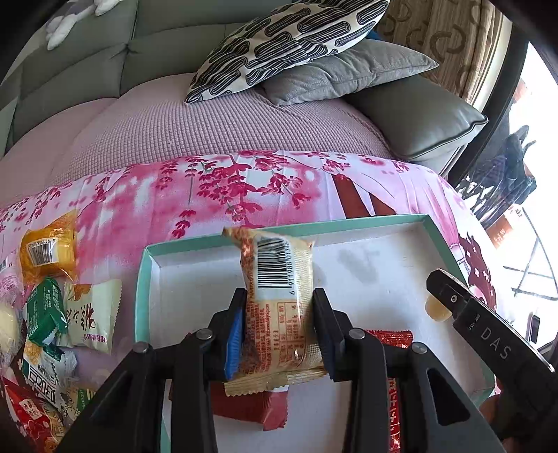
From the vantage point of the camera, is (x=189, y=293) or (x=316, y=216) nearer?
(x=189, y=293)

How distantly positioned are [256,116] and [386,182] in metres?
0.227

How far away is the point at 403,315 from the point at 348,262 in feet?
0.243

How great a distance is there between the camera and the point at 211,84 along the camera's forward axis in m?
0.301

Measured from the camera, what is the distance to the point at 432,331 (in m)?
0.155

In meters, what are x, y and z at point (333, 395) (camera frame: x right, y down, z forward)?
(0.040, 0.112, 0.121)

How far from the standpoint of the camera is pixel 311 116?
13.27 inches

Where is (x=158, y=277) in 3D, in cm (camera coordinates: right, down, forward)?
(-9.7, 3.0, 15.3)

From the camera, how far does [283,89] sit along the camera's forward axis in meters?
0.322

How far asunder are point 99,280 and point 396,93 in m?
0.583

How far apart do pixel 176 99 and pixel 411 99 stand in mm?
488

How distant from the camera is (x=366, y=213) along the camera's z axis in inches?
9.03

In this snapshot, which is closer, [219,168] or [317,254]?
[317,254]

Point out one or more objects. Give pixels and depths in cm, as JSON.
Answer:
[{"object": "teal-rimmed white tray", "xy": [146, 275], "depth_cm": 13.3}, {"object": "pink cartoon cloth", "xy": [243, 188], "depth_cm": 21.8}, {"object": "beige barcoded snack packet", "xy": [279, 299], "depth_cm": 9.5}]

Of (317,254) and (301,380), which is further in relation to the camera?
(317,254)

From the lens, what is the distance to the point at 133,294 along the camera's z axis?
14.2 cm

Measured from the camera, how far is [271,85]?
0.335 metres

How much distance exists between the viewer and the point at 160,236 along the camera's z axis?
175 millimetres
